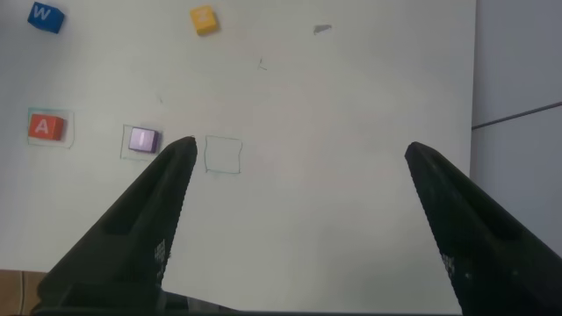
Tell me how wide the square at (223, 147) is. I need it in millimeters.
The real-world width of the square at (223, 147) is close to 49 mm.
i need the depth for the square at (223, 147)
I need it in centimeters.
From the lens, the square at (223, 147) is about 39.0 cm away.
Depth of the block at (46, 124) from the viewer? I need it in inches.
From the lens, the block at (46, 124) is about 14.1 in away.
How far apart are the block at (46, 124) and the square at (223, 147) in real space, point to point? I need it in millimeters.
Measured in 3D, the distance from the block at (46, 124) to the square at (223, 147) is 224 mm.
